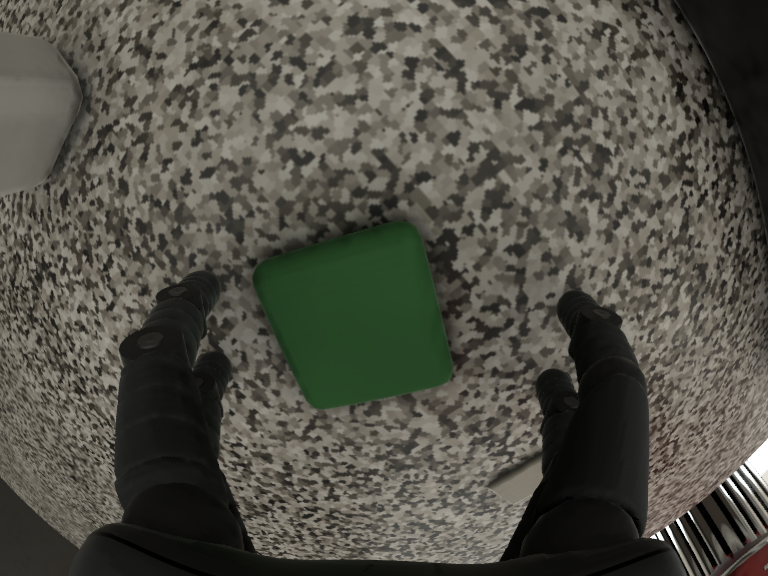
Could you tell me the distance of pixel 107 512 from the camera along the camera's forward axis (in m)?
0.259

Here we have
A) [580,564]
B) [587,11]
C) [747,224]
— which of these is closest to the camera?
[580,564]

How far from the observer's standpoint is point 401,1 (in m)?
0.105

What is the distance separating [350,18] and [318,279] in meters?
0.103

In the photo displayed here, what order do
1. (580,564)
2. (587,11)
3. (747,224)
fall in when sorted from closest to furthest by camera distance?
(580,564) < (587,11) < (747,224)

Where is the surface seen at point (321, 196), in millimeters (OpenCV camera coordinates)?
(-25, -36, 135)

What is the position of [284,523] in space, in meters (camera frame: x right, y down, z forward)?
(-0.076, 0.181, 0.222)

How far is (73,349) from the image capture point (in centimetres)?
17.0

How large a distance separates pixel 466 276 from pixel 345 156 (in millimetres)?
70

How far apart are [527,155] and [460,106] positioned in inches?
1.30

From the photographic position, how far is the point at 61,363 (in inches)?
6.92

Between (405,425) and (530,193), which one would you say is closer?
(530,193)

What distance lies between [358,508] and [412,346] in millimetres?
149

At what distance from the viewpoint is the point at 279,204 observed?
13.6cm

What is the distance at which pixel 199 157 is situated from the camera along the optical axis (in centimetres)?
12.9

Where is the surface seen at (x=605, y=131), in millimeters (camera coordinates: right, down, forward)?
(95, -67, 120)

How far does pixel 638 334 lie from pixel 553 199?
0.309 ft

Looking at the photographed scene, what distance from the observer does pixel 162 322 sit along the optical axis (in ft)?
0.267

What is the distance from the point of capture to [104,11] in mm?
97

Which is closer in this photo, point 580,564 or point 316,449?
point 580,564

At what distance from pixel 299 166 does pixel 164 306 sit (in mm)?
74

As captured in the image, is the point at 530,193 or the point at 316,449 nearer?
the point at 530,193

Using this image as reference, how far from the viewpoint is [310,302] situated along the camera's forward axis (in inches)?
5.21
